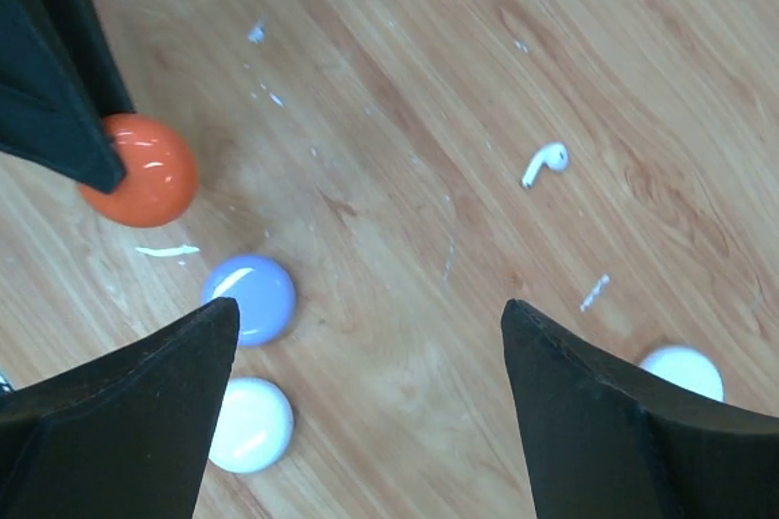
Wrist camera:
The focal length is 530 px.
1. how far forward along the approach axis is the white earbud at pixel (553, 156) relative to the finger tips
15.9cm.
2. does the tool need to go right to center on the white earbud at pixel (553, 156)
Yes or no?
Yes.
